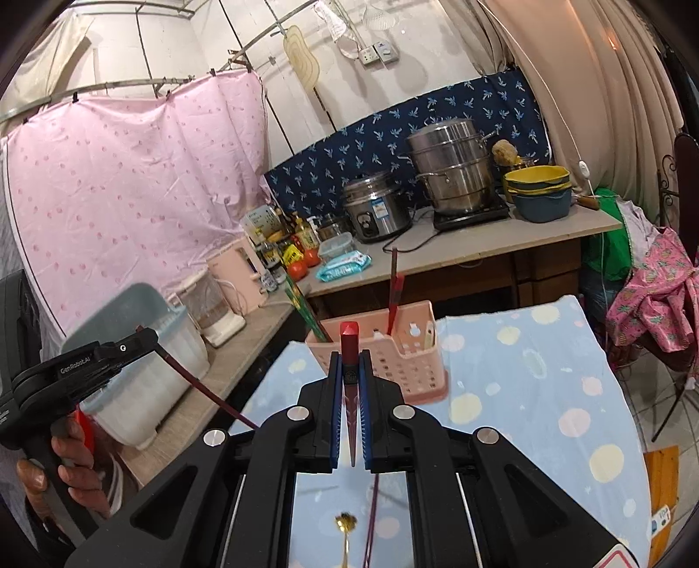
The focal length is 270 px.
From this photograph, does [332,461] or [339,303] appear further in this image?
[339,303]

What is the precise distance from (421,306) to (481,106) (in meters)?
1.088

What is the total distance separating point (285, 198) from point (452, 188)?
0.966m

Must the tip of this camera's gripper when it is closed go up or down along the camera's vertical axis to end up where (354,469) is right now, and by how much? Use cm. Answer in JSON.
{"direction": "down", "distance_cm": 21.1}

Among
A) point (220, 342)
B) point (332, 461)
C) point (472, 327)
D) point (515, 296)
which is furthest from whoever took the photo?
point (515, 296)

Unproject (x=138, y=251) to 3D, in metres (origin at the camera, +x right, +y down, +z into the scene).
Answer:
(-0.728, -0.146, 0.708)

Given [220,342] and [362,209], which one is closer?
[220,342]

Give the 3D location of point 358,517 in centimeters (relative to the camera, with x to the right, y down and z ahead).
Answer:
(0.9, 28.2, 25.4)

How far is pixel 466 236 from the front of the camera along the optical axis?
80.9 cm

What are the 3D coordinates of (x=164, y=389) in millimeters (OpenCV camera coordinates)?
(-450, 231, 506)

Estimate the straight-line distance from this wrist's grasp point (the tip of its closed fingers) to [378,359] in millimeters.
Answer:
243

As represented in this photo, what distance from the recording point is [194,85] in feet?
2.866

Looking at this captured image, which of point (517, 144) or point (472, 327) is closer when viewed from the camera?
point (472, 327)

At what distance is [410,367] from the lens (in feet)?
1.180

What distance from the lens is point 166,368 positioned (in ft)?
1.716

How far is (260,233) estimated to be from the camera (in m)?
1.177

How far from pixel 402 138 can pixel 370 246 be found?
1.766 feet

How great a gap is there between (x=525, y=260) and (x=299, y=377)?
77.4 centimetres

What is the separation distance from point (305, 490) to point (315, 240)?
1153 millimetres

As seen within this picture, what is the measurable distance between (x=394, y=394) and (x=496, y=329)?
1.467ft

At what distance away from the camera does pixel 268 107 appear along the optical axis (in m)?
1.239

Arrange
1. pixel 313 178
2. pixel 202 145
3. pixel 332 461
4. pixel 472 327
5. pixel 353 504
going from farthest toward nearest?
pixel 313 178 > pixel 202 145 > pixel 472 327 > pixel 353 504 > pixel 332 461

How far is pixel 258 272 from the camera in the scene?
2.962ft

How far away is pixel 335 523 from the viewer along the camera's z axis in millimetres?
253

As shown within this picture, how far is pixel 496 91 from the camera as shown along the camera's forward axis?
794mm

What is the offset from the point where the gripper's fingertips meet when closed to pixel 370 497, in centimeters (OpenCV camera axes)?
(2.3, 22.7, 14.7)

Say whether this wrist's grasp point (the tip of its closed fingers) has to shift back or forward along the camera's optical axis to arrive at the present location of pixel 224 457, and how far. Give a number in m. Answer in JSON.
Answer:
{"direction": "back", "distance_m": 0.073}
